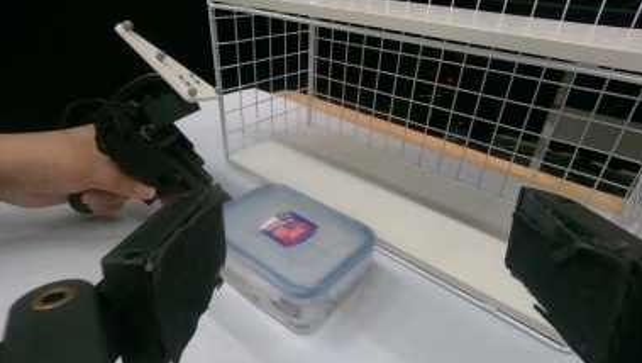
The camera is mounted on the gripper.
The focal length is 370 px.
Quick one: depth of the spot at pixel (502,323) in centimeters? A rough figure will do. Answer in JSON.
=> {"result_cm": 28}
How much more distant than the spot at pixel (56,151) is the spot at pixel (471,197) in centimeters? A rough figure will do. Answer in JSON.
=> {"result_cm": 11}
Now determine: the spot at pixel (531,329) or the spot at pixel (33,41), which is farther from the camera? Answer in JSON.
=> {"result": "spot at pixel (33,41)"}
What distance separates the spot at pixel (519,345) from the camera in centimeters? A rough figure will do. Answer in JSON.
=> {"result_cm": 26}
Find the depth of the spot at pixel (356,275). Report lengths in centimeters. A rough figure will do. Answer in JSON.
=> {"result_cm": 27}
